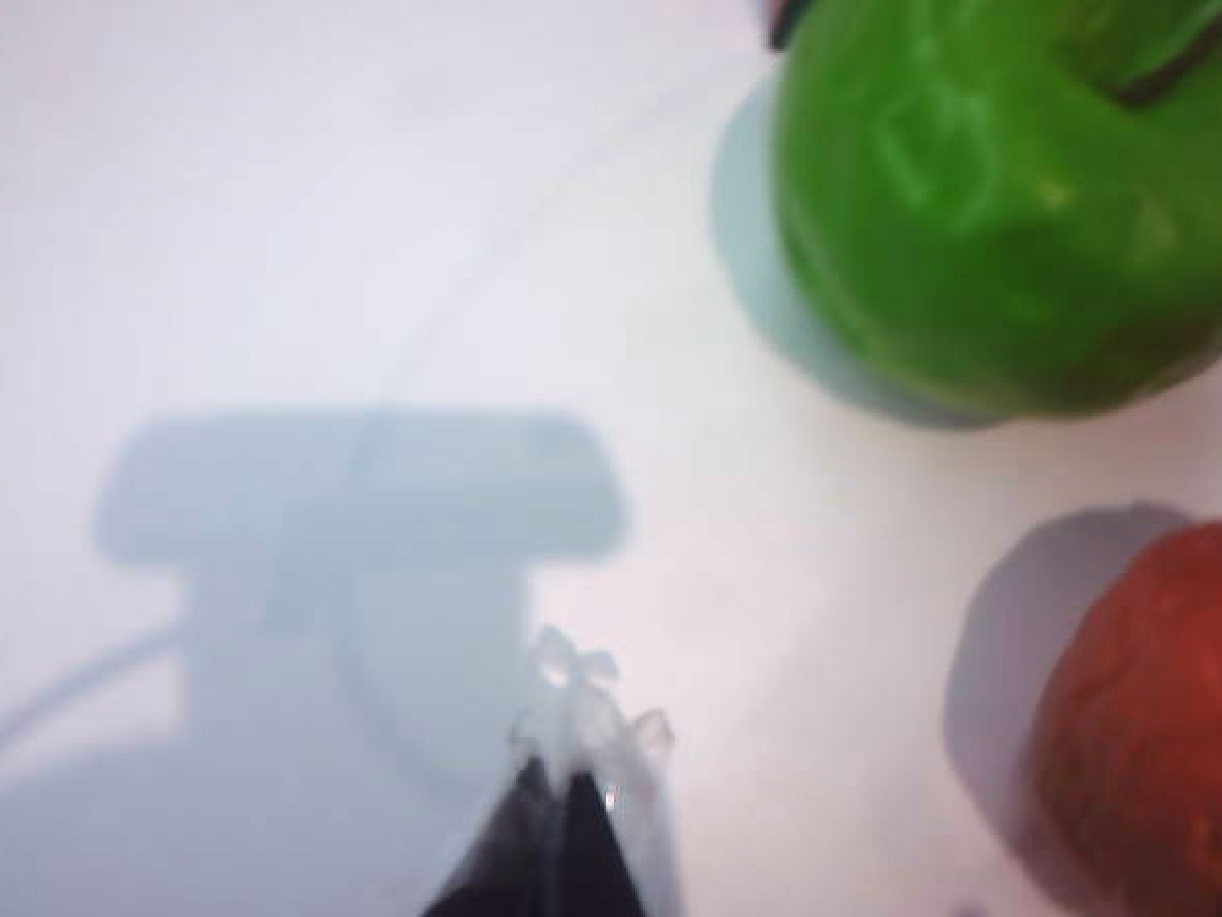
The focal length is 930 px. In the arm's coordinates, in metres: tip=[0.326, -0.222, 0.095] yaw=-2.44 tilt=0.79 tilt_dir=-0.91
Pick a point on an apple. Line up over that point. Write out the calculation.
Apple: pixel (1026, 170)
Where the gripper would land: (567, 762)
Error right in the picture ≈ 0.051 m
Error up in the picture ≈ 0.070 m
Picture right, in the arm's axes = (cos(yaw), sin(yaw)) = (cos(-2.44), sin(-2.44)) = (-0.764, -0.645)
Picture up, in the arm's axes = (-sin(yaw), cos(yaw)) = (0.645, -0.764)
Move = error right * picture right + error up * picture up = 0.051 * (-0.764, -0.645) + 0.070 * (0.645, -0.764) = (0.006, -0.086) m
Target = tip + move = (0.326, -0.222) + (0.006, -0.086) = (0.332, -0.308) m
Length of the move = sqrt(0.006^2 + (-0.086)^2) = 0.086 m
Lined up to begin with (within 0.02 m)? 0.086 >= 0.02, so no
